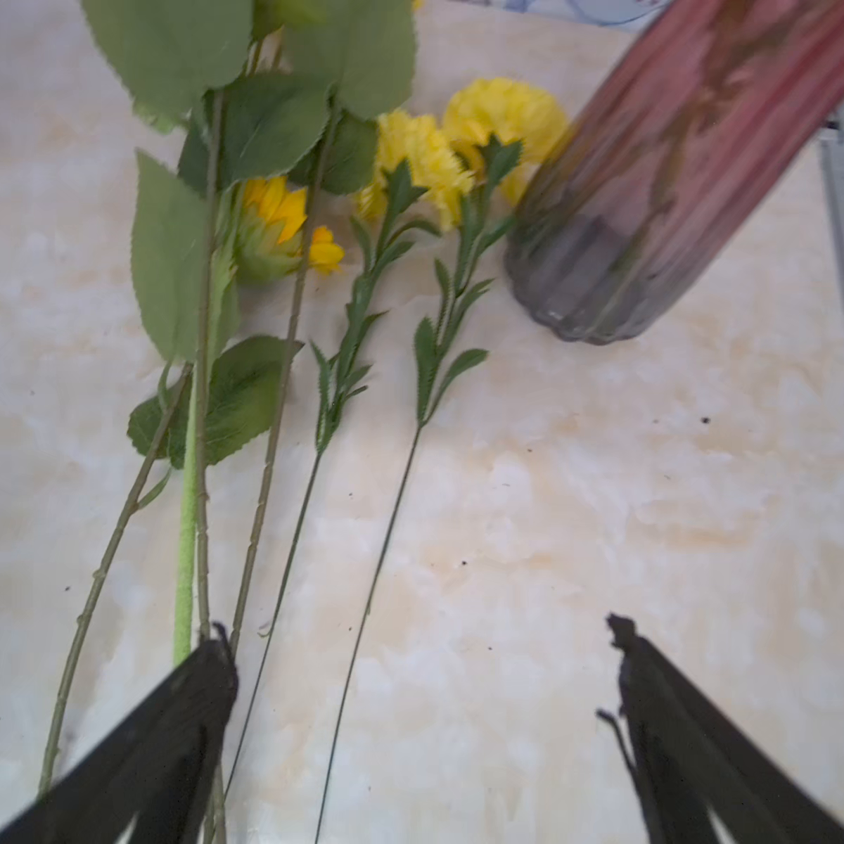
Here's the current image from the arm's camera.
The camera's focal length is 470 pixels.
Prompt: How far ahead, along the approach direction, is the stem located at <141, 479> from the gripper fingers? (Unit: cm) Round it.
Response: approximately 12cm

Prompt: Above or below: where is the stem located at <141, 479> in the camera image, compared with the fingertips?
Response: above

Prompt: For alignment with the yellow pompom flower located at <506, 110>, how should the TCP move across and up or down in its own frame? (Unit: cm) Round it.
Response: right: 4cm and up: 11cm

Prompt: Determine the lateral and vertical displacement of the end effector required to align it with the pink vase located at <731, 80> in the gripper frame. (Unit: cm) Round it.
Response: right: 10cm and up: 11cm

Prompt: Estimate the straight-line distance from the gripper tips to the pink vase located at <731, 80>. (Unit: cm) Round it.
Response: approximately 20cm

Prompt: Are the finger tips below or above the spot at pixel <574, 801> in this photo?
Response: above

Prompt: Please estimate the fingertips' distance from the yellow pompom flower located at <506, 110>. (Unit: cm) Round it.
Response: approximately 26cm

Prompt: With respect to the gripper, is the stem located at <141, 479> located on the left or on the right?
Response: left

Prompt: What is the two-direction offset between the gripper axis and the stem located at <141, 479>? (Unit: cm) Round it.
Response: left: 14cm and down: 4cm

